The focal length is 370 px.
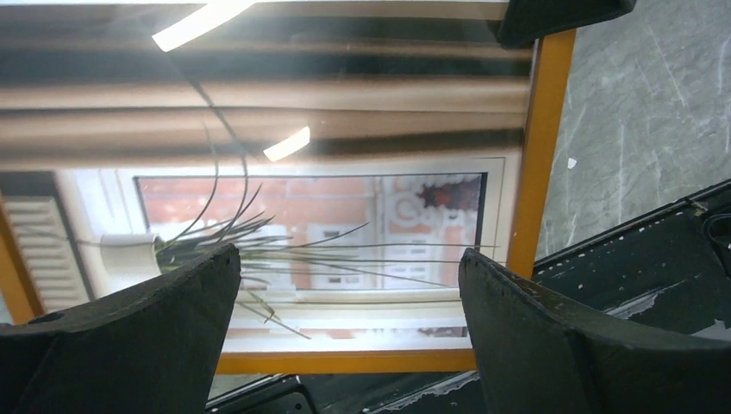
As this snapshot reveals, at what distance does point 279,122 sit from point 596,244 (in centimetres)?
30.9

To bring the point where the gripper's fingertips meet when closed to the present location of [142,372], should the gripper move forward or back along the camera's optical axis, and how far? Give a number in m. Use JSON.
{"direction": "back", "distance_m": 0.065}

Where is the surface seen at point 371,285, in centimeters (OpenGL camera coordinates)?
(0.6, -6.4, -31.5)

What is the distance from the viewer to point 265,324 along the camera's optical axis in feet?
1.053

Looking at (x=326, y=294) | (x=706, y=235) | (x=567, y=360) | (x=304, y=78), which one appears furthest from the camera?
(x=706, y=235)

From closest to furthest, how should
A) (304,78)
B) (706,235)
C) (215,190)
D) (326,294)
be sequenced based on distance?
1. (304,78)
2. (215,190)
3. (326,294)
4. (706,235)

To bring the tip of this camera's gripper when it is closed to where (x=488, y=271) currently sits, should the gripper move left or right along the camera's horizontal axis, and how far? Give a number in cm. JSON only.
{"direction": "right", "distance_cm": 4.5}

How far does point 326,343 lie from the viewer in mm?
329

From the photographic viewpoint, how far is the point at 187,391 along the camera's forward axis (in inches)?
4.14

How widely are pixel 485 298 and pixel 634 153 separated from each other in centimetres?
32.2

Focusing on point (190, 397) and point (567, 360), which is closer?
point (567, 360)

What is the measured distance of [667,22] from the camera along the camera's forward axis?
1.105ft

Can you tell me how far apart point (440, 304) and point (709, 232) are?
26.5 cm

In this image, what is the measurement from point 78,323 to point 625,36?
0.436 m

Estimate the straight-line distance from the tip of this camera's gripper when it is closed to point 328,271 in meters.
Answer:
0.166

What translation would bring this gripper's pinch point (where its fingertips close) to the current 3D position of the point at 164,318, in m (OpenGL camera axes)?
(-0.044, -0.010, 0.057)

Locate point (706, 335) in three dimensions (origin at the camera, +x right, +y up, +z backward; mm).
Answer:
(327, -121, -353)

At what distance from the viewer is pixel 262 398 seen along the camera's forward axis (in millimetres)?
357

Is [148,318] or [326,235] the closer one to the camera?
[148,318]

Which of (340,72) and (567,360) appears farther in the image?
(340,72)

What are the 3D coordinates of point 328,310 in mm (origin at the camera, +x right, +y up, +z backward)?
(-31, -87, -321)

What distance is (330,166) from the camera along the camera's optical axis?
0.286 metres

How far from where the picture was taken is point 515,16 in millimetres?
226

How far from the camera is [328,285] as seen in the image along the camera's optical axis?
314mm

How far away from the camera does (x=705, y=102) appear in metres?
0.342

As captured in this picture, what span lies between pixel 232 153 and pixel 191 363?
19.8 centimetres

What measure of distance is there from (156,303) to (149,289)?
10mm
